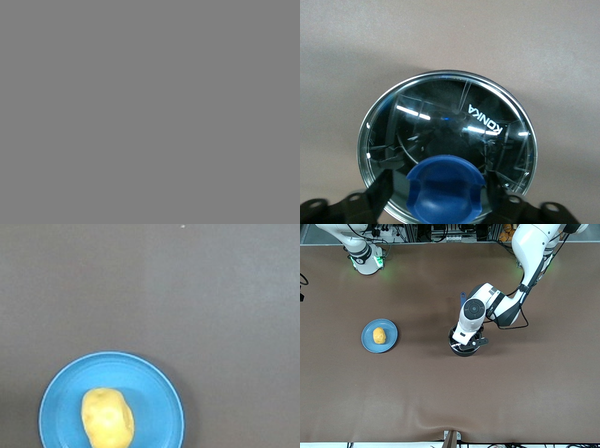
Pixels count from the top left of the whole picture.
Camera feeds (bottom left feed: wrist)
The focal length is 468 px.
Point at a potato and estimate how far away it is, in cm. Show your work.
Location: (107, 423)
Opposite edges: (85, 429), (132, 413)
Size in pixels = sqrt((132 - 85)^2 + (429 - 413)^2) = 50 px
Real size ≈ 6.4 cm
Distance = focal length * real size / size in pixels = 468 * 6.4 / 50 = 59.9 cm
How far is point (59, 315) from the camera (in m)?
0.639
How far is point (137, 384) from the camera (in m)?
0.639
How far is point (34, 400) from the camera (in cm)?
65.4
